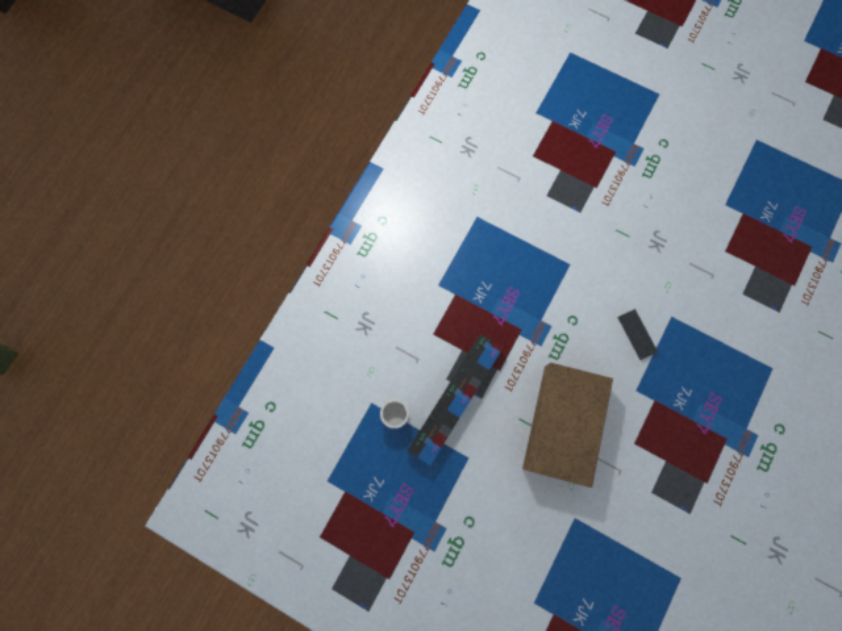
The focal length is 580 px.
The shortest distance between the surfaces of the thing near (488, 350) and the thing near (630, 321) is 16.2 centimeters.
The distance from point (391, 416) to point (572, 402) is 22.7 centimeters.
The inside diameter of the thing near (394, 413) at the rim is 3.0 centimeters.
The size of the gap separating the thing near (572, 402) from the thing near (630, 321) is 5.6 centimeters.
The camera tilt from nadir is 12 degrees.
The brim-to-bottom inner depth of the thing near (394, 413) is 2.2 centimeters.
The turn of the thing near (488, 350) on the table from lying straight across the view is 58 degrees.
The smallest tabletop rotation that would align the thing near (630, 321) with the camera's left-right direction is 66 degrees.
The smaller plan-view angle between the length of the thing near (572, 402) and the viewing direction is 18 degrees.
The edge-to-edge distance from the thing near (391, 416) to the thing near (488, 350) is 2.0 centimeters.
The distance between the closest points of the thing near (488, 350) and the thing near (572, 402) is 6.0 centimeters.
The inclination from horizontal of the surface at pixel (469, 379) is 0 degrees.
